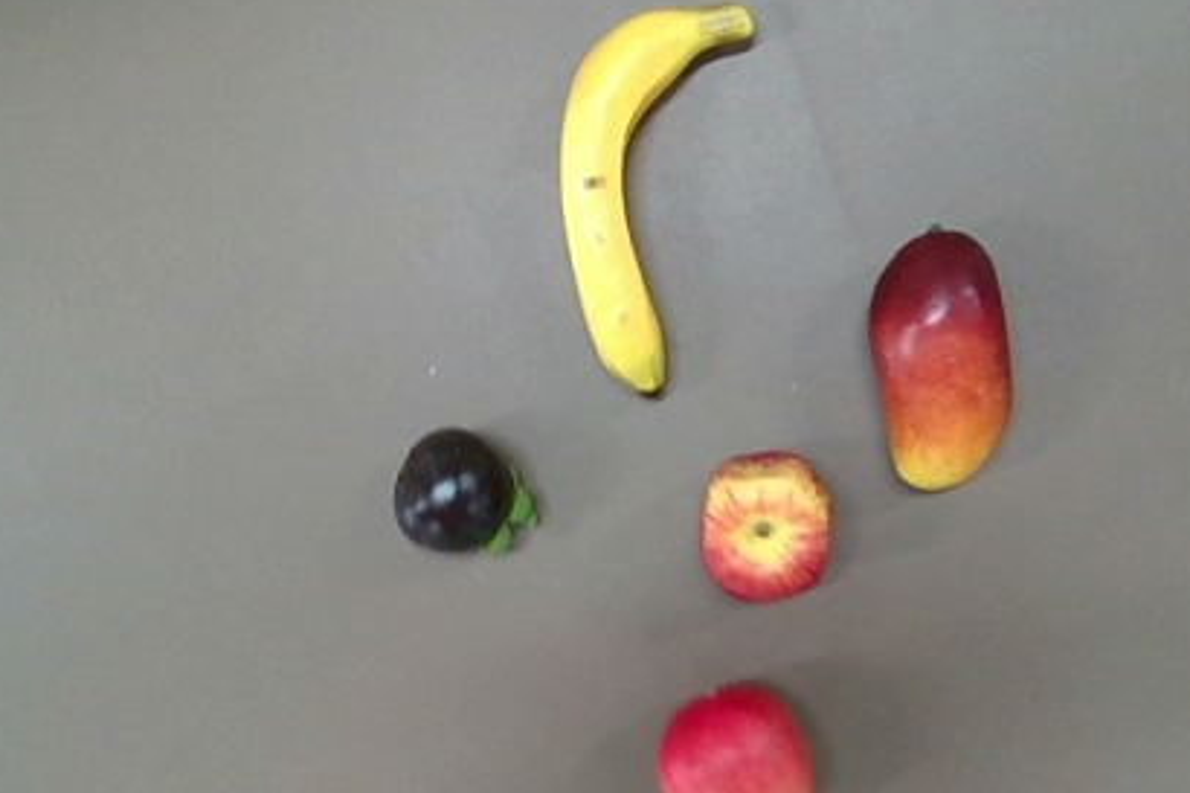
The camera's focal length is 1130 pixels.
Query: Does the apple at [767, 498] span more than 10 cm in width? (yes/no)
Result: No.
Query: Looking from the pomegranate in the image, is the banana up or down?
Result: Up.
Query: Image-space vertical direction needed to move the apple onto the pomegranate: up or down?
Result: Down.
